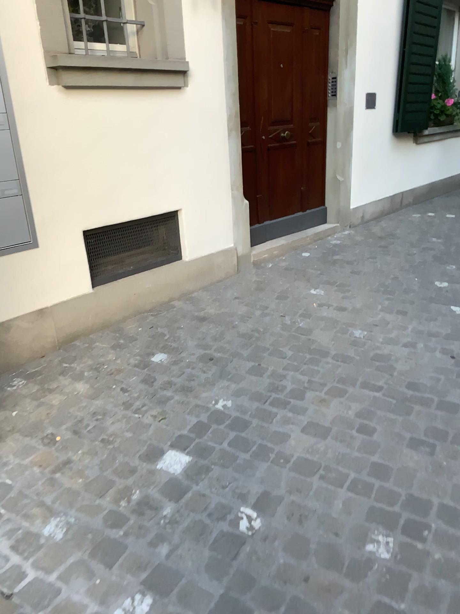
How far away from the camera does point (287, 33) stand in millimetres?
4211

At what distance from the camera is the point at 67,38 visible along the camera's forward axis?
8.72ft

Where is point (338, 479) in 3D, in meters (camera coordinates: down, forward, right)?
(0.65, 1.84, 0.39)

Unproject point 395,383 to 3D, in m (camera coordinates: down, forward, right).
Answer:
(0.40, 2.43, 0.80)

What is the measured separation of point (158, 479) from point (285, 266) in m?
2.59

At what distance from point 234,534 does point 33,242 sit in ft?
5.93

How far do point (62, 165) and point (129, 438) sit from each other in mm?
1521

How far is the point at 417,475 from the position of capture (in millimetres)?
1848

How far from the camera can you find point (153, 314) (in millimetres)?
3328

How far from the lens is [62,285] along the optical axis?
2859 millimetres

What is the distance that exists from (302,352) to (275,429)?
2.35ft

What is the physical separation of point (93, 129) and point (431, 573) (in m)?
2.60

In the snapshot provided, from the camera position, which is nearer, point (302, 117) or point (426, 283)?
point (426, 283)

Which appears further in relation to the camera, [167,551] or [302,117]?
[302,117]

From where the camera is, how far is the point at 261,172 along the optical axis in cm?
428

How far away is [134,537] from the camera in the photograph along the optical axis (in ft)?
5.37

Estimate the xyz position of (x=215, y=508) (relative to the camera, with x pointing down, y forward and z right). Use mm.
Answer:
(712, 1733, -46)

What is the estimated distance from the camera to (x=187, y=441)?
2074 millimetres

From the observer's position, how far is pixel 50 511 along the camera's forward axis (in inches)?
69.0

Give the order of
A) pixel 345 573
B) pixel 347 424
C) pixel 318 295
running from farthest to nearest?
pixel 318 295 → pixel 347 424 → pixel 345 573

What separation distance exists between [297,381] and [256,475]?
70cm

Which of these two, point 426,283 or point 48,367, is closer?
point 48,367

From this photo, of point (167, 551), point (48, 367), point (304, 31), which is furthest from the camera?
point (304, 31)
